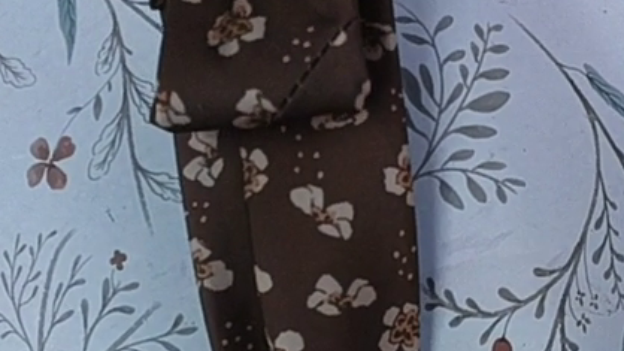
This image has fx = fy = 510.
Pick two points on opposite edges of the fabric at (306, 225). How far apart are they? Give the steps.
Physical size ~ 4.2 cm
Endpoints: (192, 241), (412, 212)
Apparent size = sqrt((412 - 192)**2 + (241 - 212)**2) = 222 px
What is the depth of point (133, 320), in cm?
10.2
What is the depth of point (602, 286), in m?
0.109
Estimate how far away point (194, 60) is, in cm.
7.9
